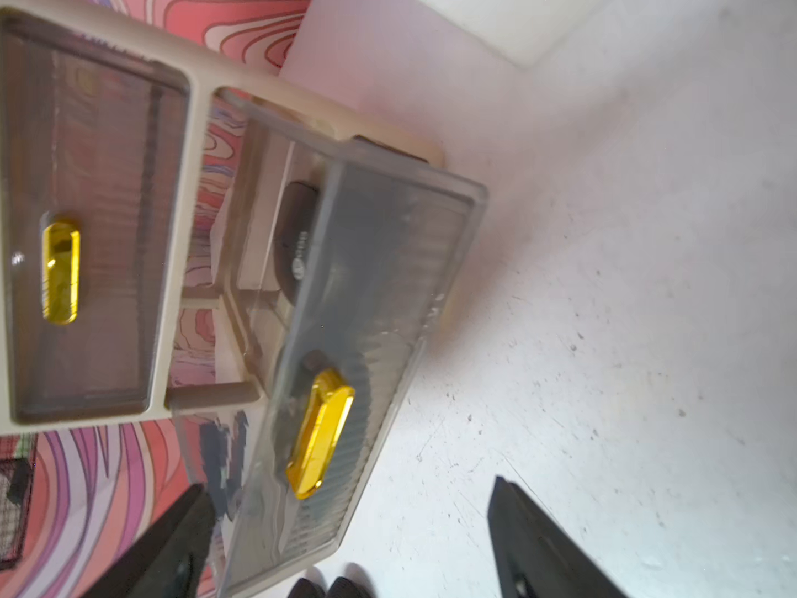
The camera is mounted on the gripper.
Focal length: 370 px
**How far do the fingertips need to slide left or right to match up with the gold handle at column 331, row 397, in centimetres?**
1.1 centimetres to the left

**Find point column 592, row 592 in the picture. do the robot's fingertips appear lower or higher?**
higher

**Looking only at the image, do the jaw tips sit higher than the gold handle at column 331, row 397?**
no

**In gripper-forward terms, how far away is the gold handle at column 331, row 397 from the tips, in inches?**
1.9 inches

